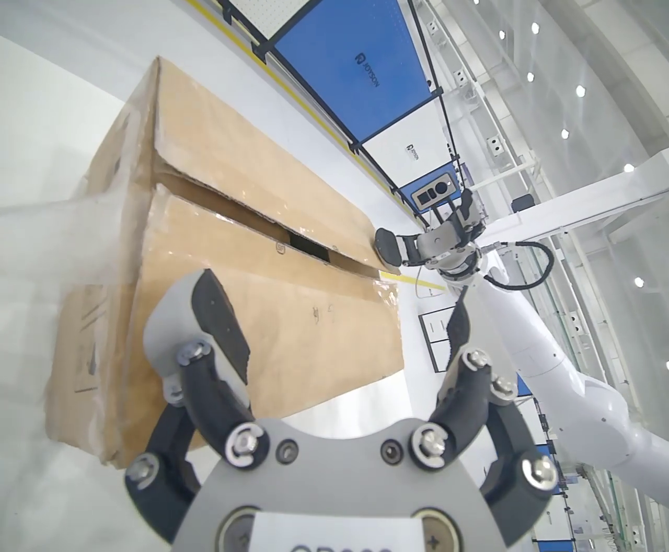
(1) camera distance: the surface at (431, 71) less than the surface at (173, 218)? Reply YES or NO.
Solution: NO.
(2) camera distance: the surface at (386, 64) less than the surface at (115, 397)? Reply YES or NO.
Solution: NO.
(3) camera distance: the surface at (153, 19) less than the surface at (504, 145)? Reply YES or NO.
Solution: YES.
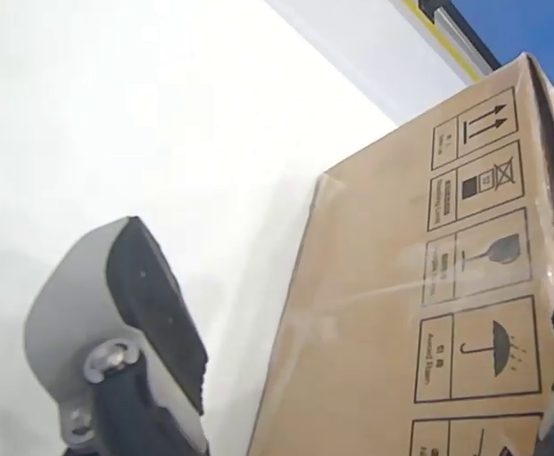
(4) camera distance: the surface at (401, 157) less than the surface at (384, 7)? Reply YES or NO.
Solution: YES.
(5) camera distance: the surface at (242, 407) less than the surface at (161, 429)? Reply YES or NO.
Solution: NO.
